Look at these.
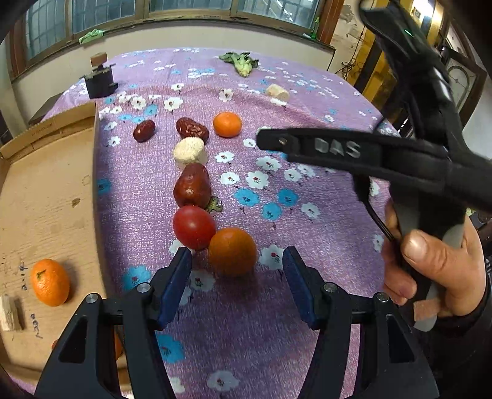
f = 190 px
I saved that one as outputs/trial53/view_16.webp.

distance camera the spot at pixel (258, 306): 4.8 inches.
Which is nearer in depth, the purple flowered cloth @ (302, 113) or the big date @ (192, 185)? The big date.
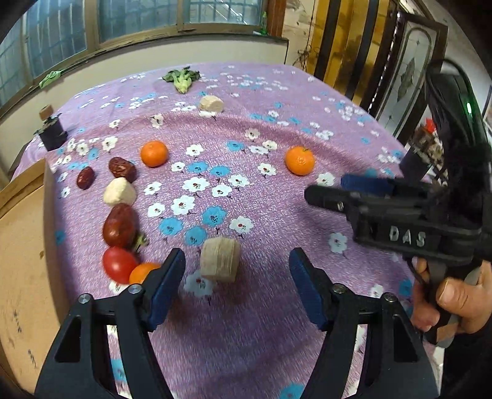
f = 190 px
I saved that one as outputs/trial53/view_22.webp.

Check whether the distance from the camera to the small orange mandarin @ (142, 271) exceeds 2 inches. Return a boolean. True
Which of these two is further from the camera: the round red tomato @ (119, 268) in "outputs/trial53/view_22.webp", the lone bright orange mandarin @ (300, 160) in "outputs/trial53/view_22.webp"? The lone bright orange mandarin.
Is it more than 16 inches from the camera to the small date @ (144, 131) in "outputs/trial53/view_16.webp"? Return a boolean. False
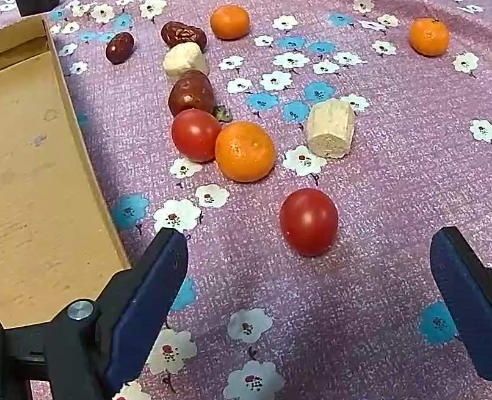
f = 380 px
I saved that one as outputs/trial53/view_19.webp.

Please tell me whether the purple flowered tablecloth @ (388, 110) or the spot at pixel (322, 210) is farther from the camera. The purple flowered tablecloth @ (388, 110).
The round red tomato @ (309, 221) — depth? 6.8 inches.
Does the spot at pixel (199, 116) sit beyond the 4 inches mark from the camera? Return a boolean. True
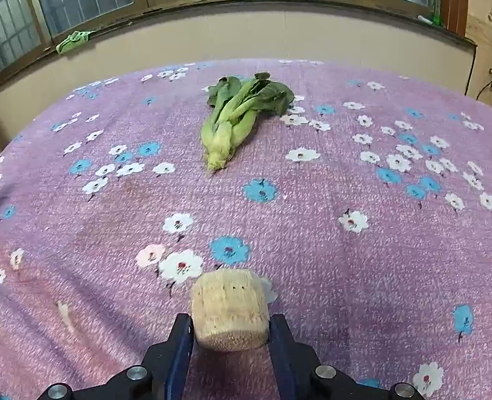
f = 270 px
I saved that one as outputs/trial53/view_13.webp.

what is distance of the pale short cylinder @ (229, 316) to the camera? 3.9 inches.
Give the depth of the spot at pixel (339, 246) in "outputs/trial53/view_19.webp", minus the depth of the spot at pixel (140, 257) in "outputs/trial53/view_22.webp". 1.8 inches.
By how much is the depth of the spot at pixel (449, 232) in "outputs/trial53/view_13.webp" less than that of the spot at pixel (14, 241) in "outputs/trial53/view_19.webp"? 1.6 inches.
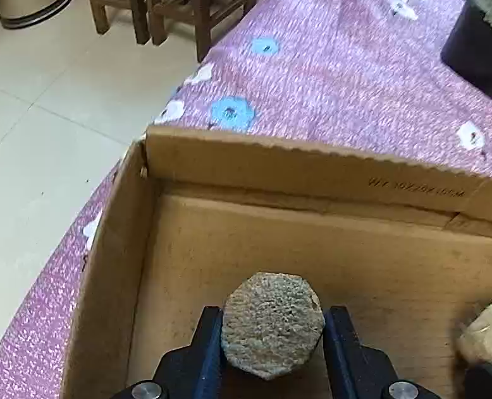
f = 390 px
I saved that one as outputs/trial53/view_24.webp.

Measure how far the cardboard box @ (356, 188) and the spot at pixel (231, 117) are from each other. 2.8 inches.
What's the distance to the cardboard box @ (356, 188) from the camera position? 5.4 inches.
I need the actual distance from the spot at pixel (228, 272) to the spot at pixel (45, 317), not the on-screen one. 3.0 inches.
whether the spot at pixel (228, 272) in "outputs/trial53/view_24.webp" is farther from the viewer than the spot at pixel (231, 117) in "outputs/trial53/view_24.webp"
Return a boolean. False
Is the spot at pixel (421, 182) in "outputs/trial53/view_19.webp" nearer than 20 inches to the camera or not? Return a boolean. True
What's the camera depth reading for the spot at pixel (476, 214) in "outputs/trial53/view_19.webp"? 7.5 inches.
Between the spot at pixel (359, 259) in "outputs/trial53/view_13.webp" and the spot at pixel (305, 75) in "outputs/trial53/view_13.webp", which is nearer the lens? The spot at pixel (359, 259) in "outputs/trial53/view_13.webp".
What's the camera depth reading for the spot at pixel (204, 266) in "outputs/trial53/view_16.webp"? 5.2 inches.
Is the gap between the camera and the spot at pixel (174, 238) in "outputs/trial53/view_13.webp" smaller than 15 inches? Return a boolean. True
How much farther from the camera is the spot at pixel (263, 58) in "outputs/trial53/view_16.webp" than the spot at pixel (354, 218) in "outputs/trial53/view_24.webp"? 13.2 inches.
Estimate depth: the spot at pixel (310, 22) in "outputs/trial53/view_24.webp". 8.8 inches.
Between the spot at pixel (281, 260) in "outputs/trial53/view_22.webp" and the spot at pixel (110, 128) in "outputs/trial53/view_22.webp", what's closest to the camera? The spot at pixel (281, 260) in "outputs/trial53/view_22.webp".
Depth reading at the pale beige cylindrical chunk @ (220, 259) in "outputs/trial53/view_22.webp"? 5.0 inches.
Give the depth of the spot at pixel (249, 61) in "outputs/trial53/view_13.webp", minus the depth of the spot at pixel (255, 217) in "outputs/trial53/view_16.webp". 10.3 inches.
